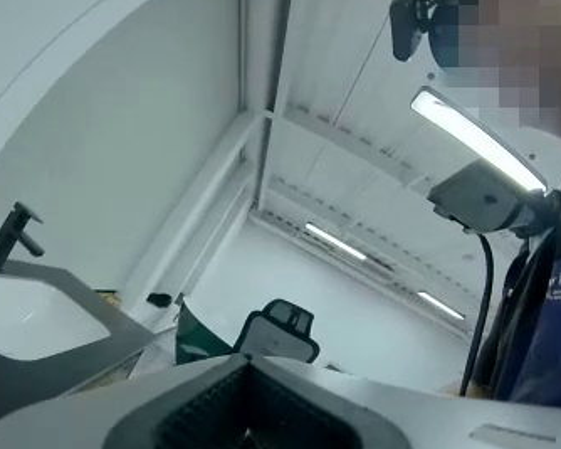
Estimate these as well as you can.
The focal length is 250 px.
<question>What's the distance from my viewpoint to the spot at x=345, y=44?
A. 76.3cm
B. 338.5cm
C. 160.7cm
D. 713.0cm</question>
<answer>C. 160.7cm</answer>
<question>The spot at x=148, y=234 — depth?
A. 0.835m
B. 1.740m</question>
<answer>B. 1.740m</answer>
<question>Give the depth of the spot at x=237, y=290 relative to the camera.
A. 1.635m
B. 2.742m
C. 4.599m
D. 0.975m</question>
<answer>C. 4.599m</answer>
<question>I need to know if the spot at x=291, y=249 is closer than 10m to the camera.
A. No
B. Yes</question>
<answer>B. Yes</answer>
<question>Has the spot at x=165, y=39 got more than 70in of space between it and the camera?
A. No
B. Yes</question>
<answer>A. No</answer>
